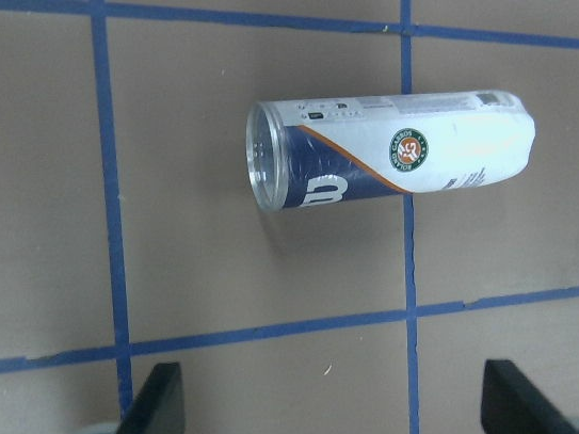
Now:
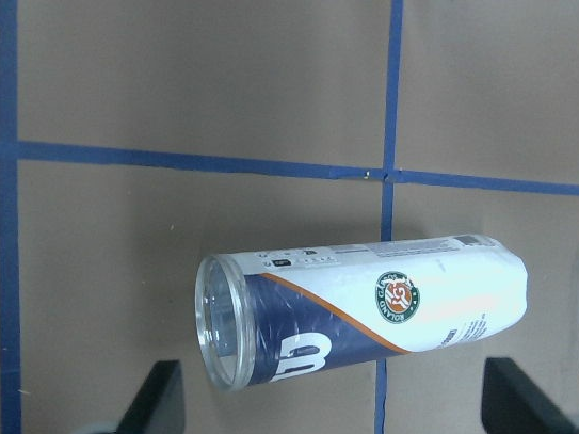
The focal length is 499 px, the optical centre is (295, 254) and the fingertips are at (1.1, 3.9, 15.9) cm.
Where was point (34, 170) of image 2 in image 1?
[119, 26]
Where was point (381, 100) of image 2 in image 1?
out of view
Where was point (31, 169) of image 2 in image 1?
[116, 25]
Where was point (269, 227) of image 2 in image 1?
[304, 77]
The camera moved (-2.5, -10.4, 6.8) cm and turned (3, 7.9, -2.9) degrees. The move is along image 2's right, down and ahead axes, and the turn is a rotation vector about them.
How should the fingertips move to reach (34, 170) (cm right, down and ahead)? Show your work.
Same point in image 1: (119, 26)
Lens distortion: small
Without the rotation = (119, 26) rotated by (-3, -7.9, 2.9) degrees = (54, 34)
Shift in y = 34 - 170 = -136 px
Pixels from centre = 34 - 254 = -220 px
Depth = (focal length * move down - pixels from centre * move ahead) / shift = (499 * (-10.4) - (-220) * 6.8) / (-136) = (-5189.6 - (-1496)) / (-136) = -3693.6 / (-136) = 27.2 cm
Right of the camera = (x - centre x) * depth / focal length = (34 - 295) * 27.2 / 499 = -14.2 cm
Down from the camera = (y - centre y) * depth / focal length = (170 - 254) * 27.2 / 499 = -4.6 cm
Offset = (right, down, depth) - fingertips = (-14.2, -4.6, 27.2) - (1.1, 3.9, 15.9) = (-15.3, -8.5, 11.3) cm
Would the fingertips close on that exact spot? no
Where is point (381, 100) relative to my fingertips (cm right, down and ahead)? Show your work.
Same point in image 1: out of view, so can't triangulate
Estimated depth: about 36.4 cm
Right of the camera = (x - centre x) * depth / focal length = (381 - 295) * 36.4 / 499 = 6.3 cm
Down from the camera = (y - centre y) * depth / focal length = (100 - 254) * 36.4 / 499 = -11.2 cm
Offset = (right, down, depth) - fingertips = (6.3, -11.2, 36.4) - (1.1, 3.9, 15.9) = (5.2, -15.1, 20.5) cm
Would the fingertips close on that exact spot? no
